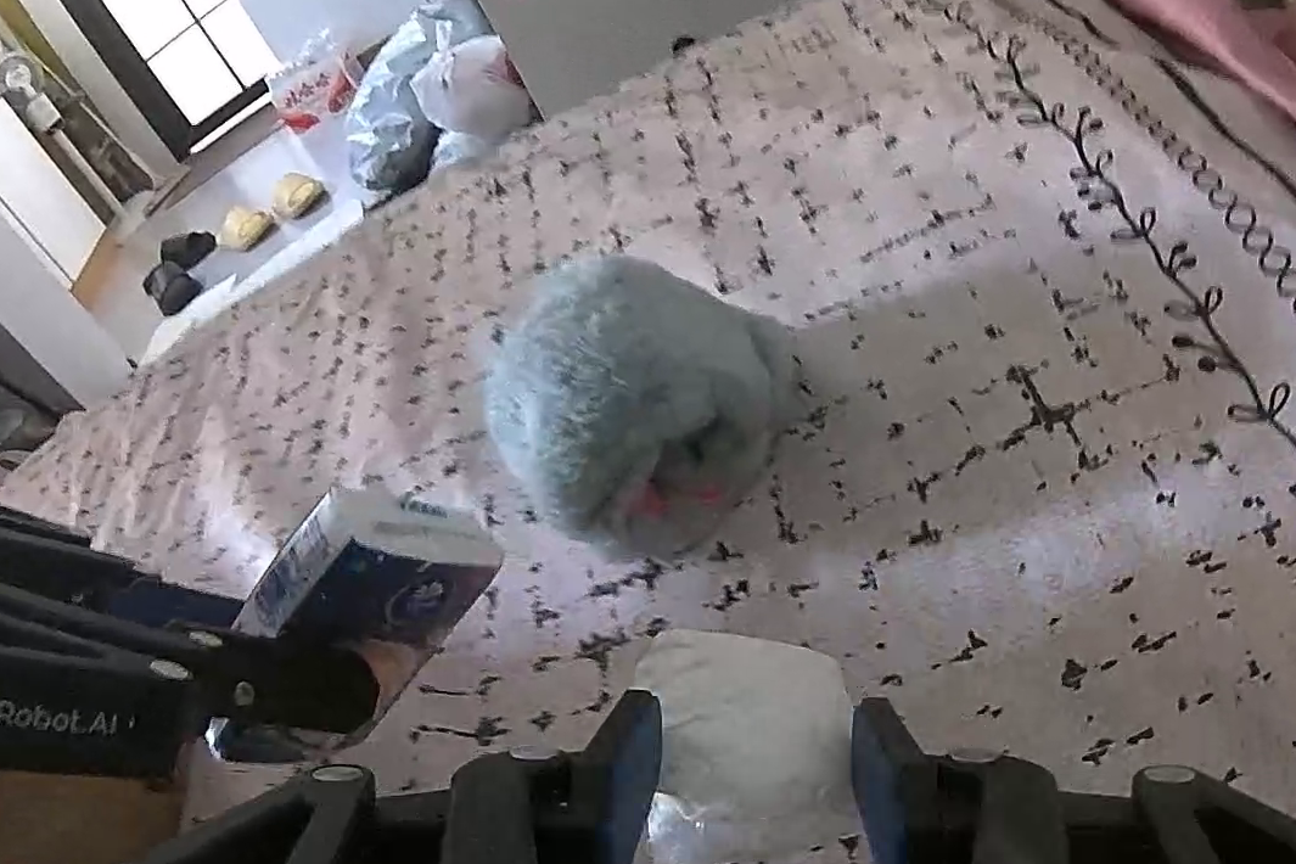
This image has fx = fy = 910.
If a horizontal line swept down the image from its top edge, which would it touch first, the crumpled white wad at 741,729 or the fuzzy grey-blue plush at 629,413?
the fuzzy grey-blue plush
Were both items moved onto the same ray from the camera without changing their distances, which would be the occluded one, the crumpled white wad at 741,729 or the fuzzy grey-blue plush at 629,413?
the fuzzy grey-blue plush
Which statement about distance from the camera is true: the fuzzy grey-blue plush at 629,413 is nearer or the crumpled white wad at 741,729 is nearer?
the crumpled white wad is nearer
